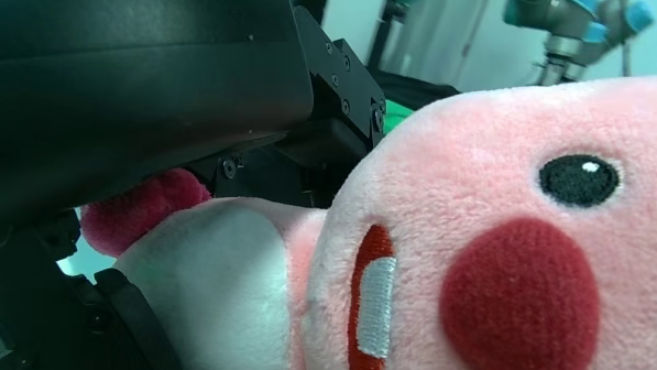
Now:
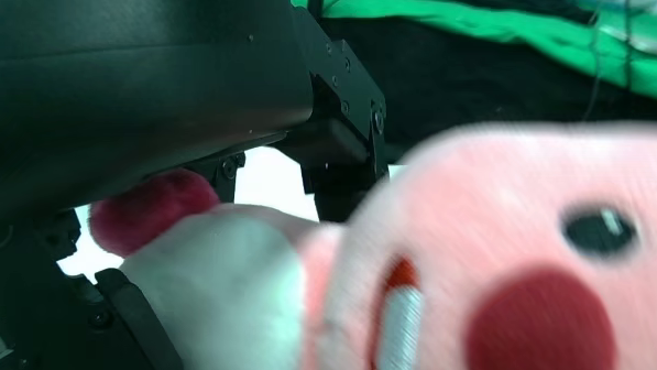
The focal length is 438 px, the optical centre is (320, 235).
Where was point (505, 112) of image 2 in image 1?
hidden
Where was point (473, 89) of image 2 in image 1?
hidden
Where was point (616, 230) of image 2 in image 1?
moved
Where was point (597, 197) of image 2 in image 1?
moved
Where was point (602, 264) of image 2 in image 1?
moved
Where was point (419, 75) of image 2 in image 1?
hidden
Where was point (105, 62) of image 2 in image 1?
on the gripper
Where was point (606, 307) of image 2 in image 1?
moved
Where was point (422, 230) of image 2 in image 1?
moved
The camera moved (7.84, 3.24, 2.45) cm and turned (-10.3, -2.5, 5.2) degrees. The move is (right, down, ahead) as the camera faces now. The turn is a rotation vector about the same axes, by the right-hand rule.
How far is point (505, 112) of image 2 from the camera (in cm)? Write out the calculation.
In image 1: hidden, so can't triangulate
Depth ≈ 69.0 cm
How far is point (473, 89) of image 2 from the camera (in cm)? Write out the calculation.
In image 1: hidden, so can't triangulate
Depth ≈ 68.8 cm
